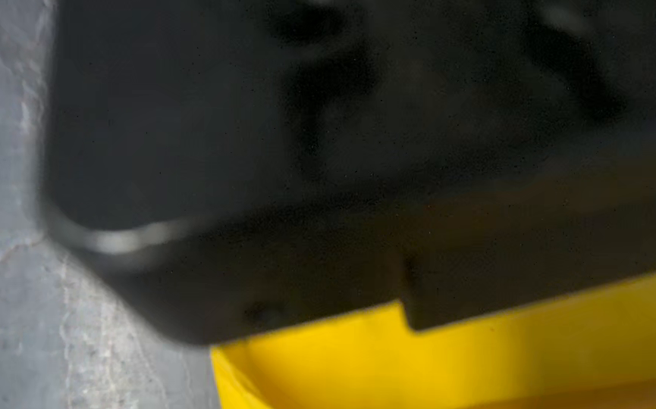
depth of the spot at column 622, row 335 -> Approximately 13 cm
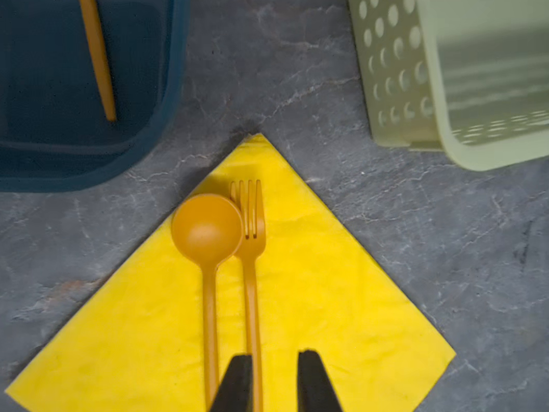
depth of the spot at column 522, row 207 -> Approximately 25 cm
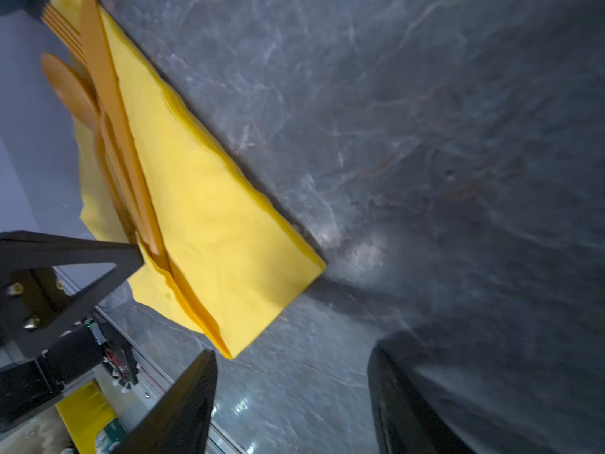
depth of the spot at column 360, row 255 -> Approximately 9 cm
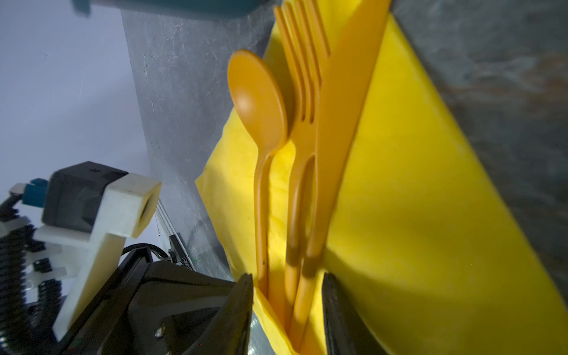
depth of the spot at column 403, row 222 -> Approximately 6 cm
